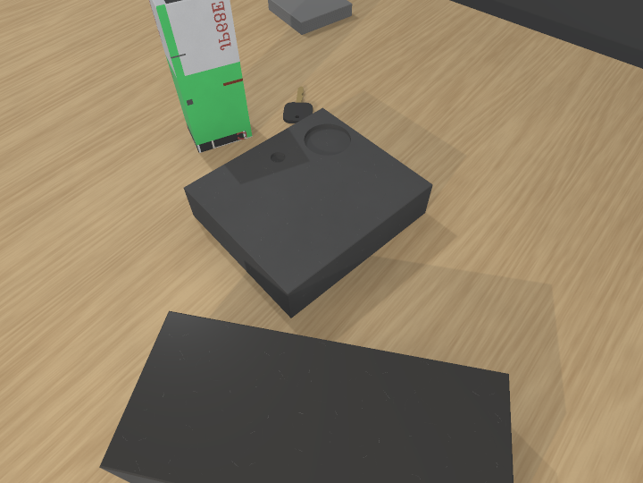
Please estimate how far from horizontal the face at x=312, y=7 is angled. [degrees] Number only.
0
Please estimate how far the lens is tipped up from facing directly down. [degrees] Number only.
36
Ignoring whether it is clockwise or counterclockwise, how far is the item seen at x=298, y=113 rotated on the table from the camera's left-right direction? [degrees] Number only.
87
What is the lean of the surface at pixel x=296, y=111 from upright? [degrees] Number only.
89
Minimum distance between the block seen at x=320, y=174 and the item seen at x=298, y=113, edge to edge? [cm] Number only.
2.4
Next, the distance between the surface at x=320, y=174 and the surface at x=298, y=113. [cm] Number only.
11.7
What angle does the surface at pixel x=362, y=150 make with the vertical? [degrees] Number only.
90
